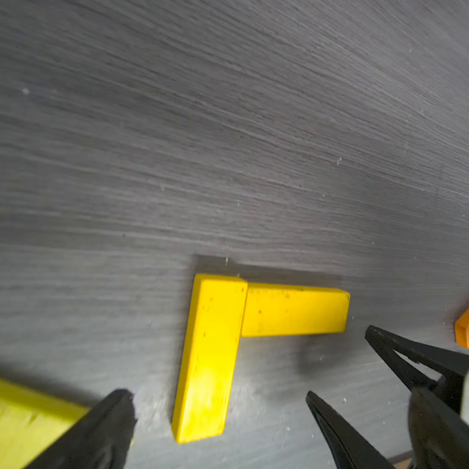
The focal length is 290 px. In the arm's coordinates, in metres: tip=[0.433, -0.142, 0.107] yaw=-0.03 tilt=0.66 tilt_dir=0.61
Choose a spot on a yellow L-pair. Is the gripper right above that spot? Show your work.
Yellow L-pair: at (237, 309)
Where the gripper would land: (192, 331)
Error right in the image ~ 0.027 m
Error up in the image ~ 0.007 m
Image right, in the arm's axes = (cos(yaw), sin(yaw)) = (cos(-0.03), sin(-0.03)) = (1.000, -0.030)
Image up, in the arm's axes = (-sin(yaw), cos(yaw)) = (0.030, 1.000)
Move = error right * image right + error up * image up = 0.027 * (1.000, -0.030) + 0.007 * (0.030, 1.000) = (0.027, 0.006) m
Target = tip + move = (0.433, -0.142) + (0.027, 0.006) = (0.460, -0.136) m
Length of the move = sqrt(0.027**2 + 0.006**2) = 0.028 m
Lined up (within 0.02 m)? 0.028 >= 0.02, so no
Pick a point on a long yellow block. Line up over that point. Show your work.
Long yellow block: at (282, 309)
Where the gripper would land: (192, 331)
Error right in the image ~ 0.060 m
Error up in the image ~ 0.002 m
Image right, in the arm's axes = (cos(yaw), sin(yaw)) = (cos(-0.03), sin(-0.03)) = (1.000, -0.030)
Image up, in the arm's axes = (-sin(yaw), cos(yaw)) = (0.030, 1.000)
Move = error right * image right + error up * image up = 0.060 * (1.000, -0.030) + 0.002 * (0.030, 1.000) = (0.060, 0.000) m
Target = tip + move = (0.433, -0.142) + (0.060, 0.000) = (0.493, -0.142) m
Length of the move = sqrt(0.060**2 + 0.000**2) = 0.060 m
Lined up already (within 0.02 m)? 0.060 >= 0.02, so no
